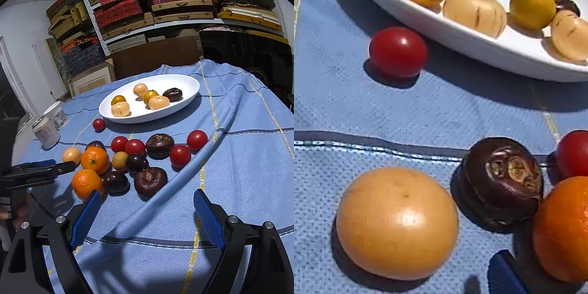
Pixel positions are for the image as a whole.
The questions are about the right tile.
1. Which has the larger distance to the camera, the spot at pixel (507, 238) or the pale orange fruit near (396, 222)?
the spot at pixel (507, 238)
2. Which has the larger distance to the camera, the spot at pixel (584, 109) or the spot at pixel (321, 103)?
the spot at pixel (584, 109)
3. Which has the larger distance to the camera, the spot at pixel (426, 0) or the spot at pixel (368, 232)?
the spot at pixel (426, 0)
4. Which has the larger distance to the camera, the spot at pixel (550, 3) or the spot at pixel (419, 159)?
the spot at pixel (550, 3)
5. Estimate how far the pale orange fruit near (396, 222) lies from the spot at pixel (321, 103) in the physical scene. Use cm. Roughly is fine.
9 centimeters
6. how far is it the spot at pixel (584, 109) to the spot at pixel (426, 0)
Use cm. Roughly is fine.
13 centimeters
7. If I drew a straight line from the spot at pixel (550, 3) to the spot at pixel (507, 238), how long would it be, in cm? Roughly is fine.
19 centimeters
